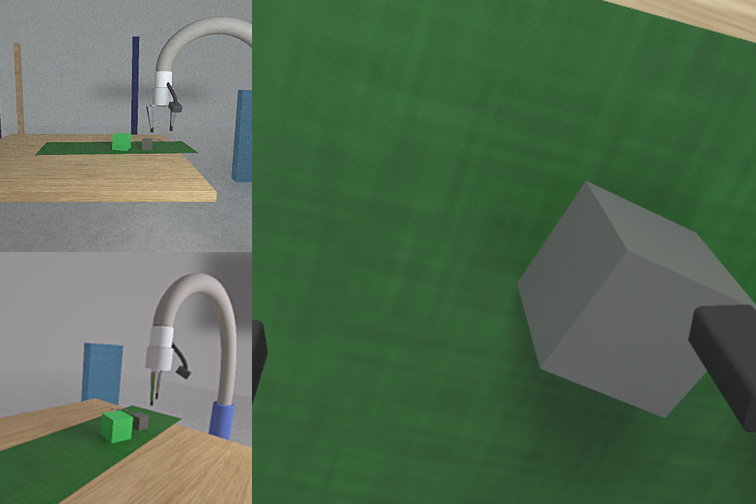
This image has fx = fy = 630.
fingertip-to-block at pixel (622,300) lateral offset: 4 centimetres right
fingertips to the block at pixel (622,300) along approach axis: 3 centimetres
